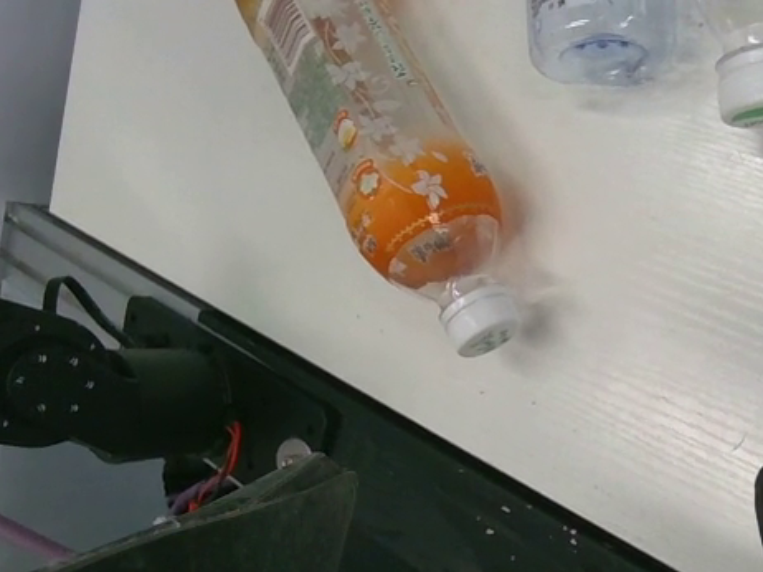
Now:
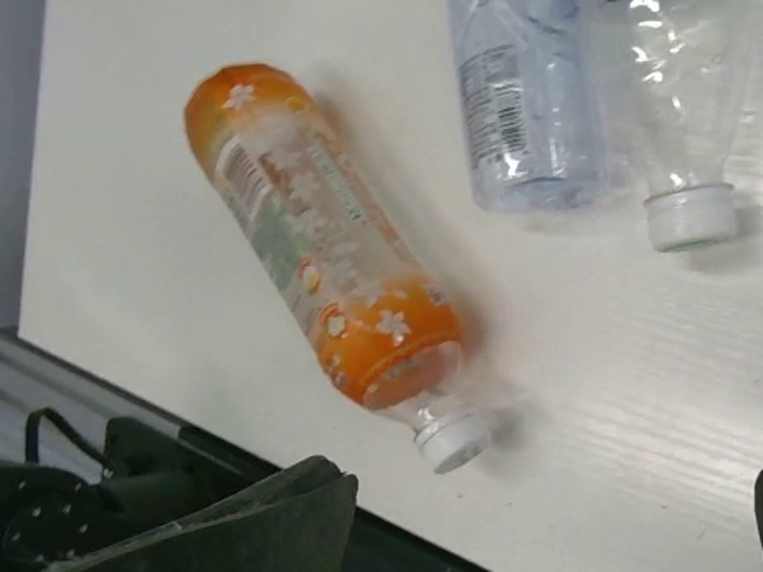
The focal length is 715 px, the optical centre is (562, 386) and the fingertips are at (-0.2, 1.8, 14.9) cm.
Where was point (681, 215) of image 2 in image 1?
[756, 75]
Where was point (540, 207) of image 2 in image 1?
[600, 81]
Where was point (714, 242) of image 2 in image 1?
out of view
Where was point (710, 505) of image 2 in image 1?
[750, 413]
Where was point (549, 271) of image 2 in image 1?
[601, 152]
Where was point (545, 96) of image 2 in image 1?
out of view
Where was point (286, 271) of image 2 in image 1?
[322, 127]
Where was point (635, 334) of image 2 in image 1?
[689, 223]
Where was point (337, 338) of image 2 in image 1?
[369, 197]
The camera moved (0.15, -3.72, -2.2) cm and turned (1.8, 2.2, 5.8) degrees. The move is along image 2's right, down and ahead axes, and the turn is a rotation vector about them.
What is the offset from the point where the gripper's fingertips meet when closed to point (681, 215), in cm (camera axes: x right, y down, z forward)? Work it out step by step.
Match in image 1: (756, 75)
Lens distortion: small
Without the rotation = (756, 75) rotated by (-1.8, -2.2, -5.8) degrees = (694, 88)
Shift in y = 88 - 215 = -127 px
Pixels from centre = 88 - 386 = -298 px
Depth = (focal length * move down - pixels from centre * move ahead) / shift = (715 * (-3.72) - (-298) * (-2.2)) / (-127) = (-2659.8 - 655.6) / (-127) = -3315.4 / (-127) = 26.1 cm
Right of the camera = (x - centre x) * depth / focal length = (681 - 562) * 26.1 / 715 = 4.3 cm
Down from the camera = (y - centre y) * depth / focal length = (215 - 386) * 26.1 / 715 = -6.2 cm
From the fingertips = (right, down, depth) - fingertips = (4.3, -6.2, 26.1) - (-0.2, 1.8, 14.9) = (4.5, -8.0, 11.2) cm
If I closed now, would that point be between the fingertips? no
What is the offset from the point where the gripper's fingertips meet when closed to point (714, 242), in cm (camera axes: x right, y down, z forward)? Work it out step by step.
Match in image 1: out of view, so can't triangulate
Depth by eye: about 26.4 cm
Right of the camera = (x - centre x) * depth / focal length = (714 - 562) * 26.4 / 715 = 5.6 cm
Down from the camera = (y - centre y) * depth / focal length = (242 - 386) * 26.4 / 715 = -5.3 cm
From the fingertips = (right, down, depth) - fingertips = (5.6, -5.3, 26.4) - (-0.2, 1.8, 14.9) = (5.8, -7.1, 11.5) cm
If I closed now, would that point be between the fingertips? no
